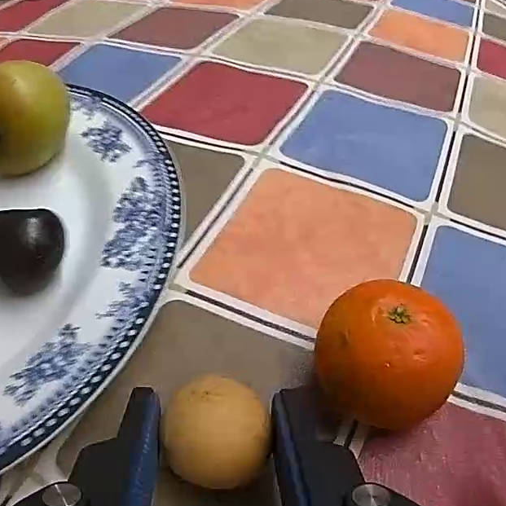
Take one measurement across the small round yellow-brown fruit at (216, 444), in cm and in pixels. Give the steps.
Physical size ≈ 2.8 cm
Edge pixels: (216, 374), (216, 490)
Size in pixels = 490 - 374 = 116 px
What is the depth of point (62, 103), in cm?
18.9
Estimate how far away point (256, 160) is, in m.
0.206
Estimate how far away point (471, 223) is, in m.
0.181
